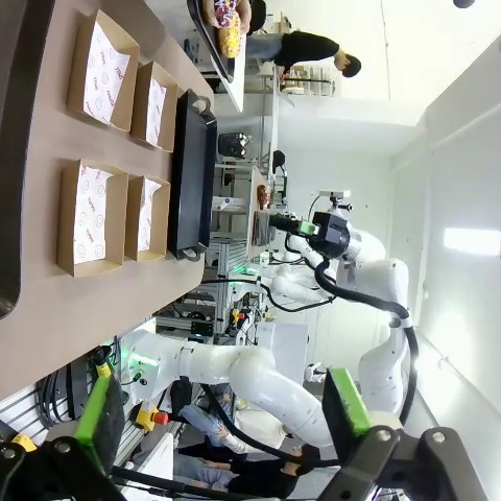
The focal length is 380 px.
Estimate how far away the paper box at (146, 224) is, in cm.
70.5
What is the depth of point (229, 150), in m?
3.453
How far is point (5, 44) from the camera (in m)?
0.292
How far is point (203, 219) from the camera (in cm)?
105.9
